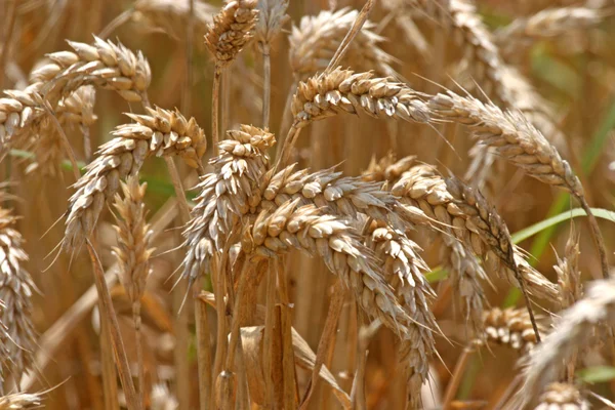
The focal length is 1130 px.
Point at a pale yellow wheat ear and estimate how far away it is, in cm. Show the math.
Position in the image: (346, 268)
Endpoints: (275, 208), (426, 354)
Size in the image = √((426 - 275)² + (354 - 208)²) = 210 px
Actual size ≈ 9.0 cm
Distance from the camera = focal length × actual size / size in the image = 1130 × 9.0 / 210 = 48.4 cm
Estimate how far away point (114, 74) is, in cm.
56.7
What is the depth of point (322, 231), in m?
0.48
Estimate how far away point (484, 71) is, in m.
0.71
